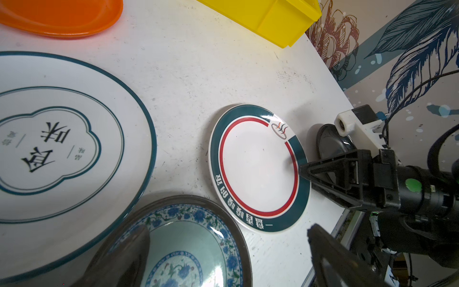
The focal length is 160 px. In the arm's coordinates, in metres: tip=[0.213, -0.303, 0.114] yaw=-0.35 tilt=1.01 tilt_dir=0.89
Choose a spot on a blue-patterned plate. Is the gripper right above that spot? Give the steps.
Blue-patterned plate: at (189, 248)
Spot straight below the gripper: (186, 228)
Offset right in the image ≈ 0.005 m
Offset up in the image ≈ -0.017 m
Image right, in the arm's axes = (cos(yaw), sin(yaw)) = (cos(-0.35), sin(-0.35)) = (0.939, -0.343)
Image up, in the arm's axes = (-sin(yaw), cos(yaw)) = (0.343, 0.939)
Move = offset right × image right + offset up × image up = 0.005 × (0.939, -0.343) + (-0.017) × (0.343, 0.939) = (-0.001, -0.018) m
Target = tip + move = (0.213, -0.303) + (-0.001, -0.018) = (0.212, -0.321) m
Distance to move = √((-0.001)² + (-0.018)²) = 0.018 m
Lined up (within 0.02 m)? 0.018 < 0.02, so yes
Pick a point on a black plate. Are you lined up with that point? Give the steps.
Black plate: at (333, 146)
Spot straight below the gripper: (186, 228)
Offset right in the image ≈ 0.301 m
Offset up in the image ≈ 0.147 m
Image right, in the arm's axes = (cos(yaw), sin(yaw)) = (cos(-0.35), sin(-0.35)) = (0.939, -0.343)
Image up, in the arm's axes = (-sin(yaw), cos(yaw)) = (0.343, 0.939)
Move = offset right × image right + offset up × image up = 0.301 × (0.939, -0.343) + 0.147 × (0.343, 0.939) = (0.333, 0.035) m
Target = tip + move = (0.213, -0.303) + (0.333, 0.035) = (0.546, -0.268) m
Distance to move = √(0.333² + 0.035²) = 0.335 m
Lined up (within 0.02 m)? 0.335 ≥ 0.02, so no
